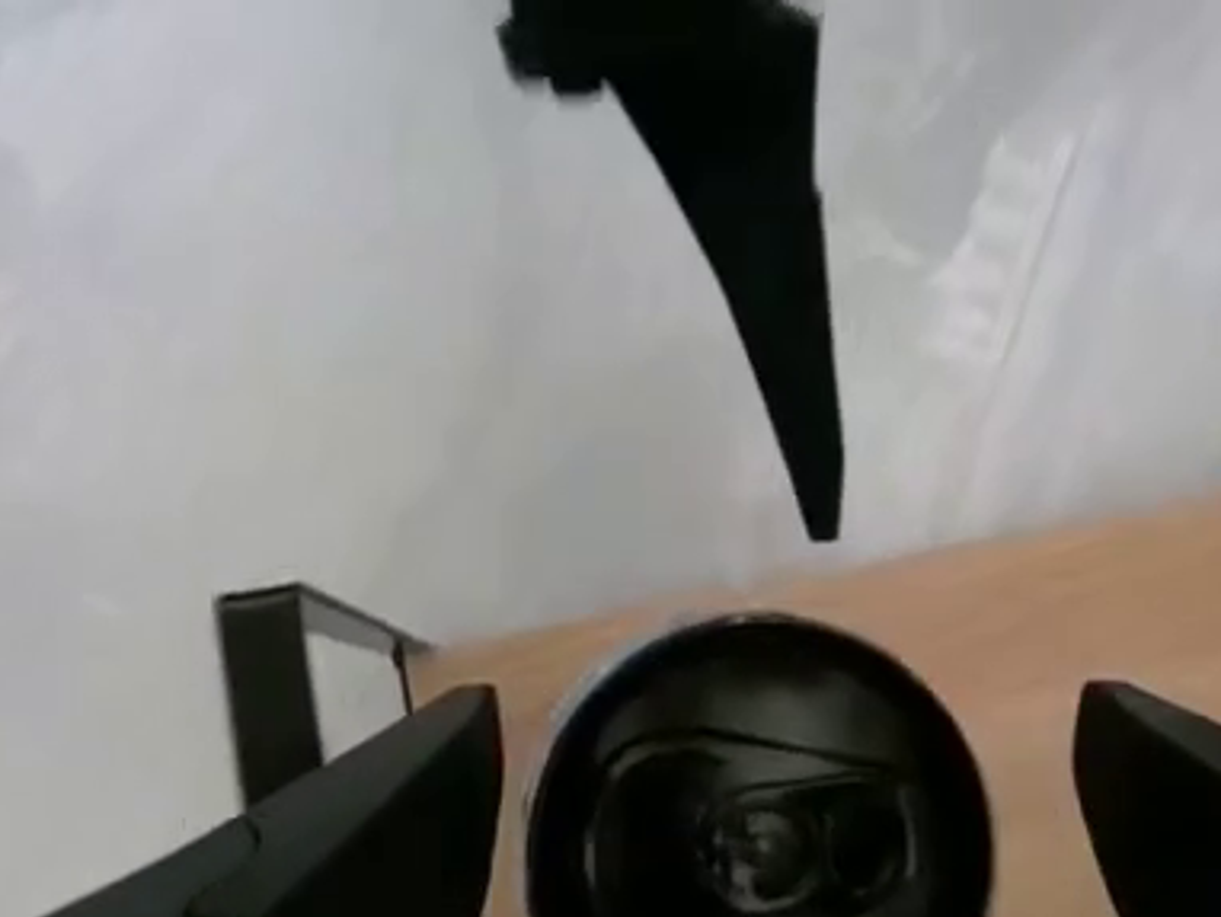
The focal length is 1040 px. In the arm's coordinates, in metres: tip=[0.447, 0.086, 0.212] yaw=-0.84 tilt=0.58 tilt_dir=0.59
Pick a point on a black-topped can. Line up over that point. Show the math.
Black-topped can: pixel (762, 838)
Spot straight below the gripper: (778, 759)
Error right in the image ≈ -0.002 m
Error up in the image ≈ -0.009 m
Image right, in the arm's axes = (cos(yaw), sin(yaw)) = (cos(-0.84), sin(-0.84)) = (0.667, -0.745)
Image up, in the arm's axes = (-sin(yaw), cos(yaw)) = (0.745, 0.667)
Move = error right · image right + error up · image up = -0.002 · (0.667, -0.745) + (-0.009) · (0.745, 0.667) = (-0.008, -0.005) m
Target = tip + move = (0.447, 0.086) + (-0.008, -0.005) = (0.439, 0.081) m
Distance to move = √((-0.008)² + (-0.005)²) = 0.009 m
Lined up to begin with (within 0.02 m)? 0.009 < 0.02, so yes
